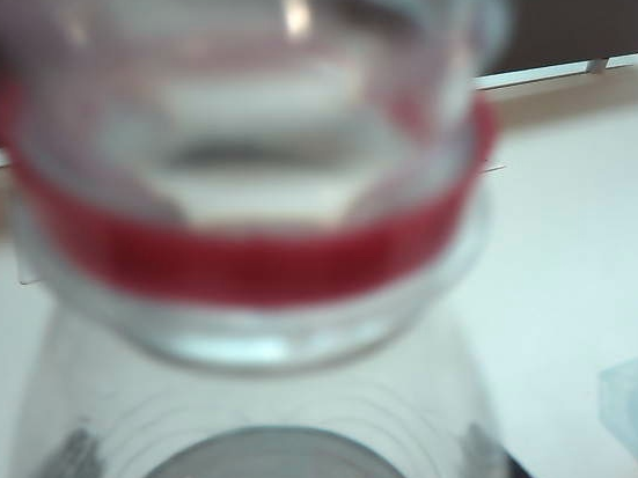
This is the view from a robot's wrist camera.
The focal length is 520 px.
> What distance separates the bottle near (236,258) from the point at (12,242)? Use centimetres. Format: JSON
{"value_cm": 15.3}
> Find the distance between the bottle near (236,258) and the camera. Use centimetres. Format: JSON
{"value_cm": 35.2}
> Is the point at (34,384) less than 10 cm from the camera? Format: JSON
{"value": false}
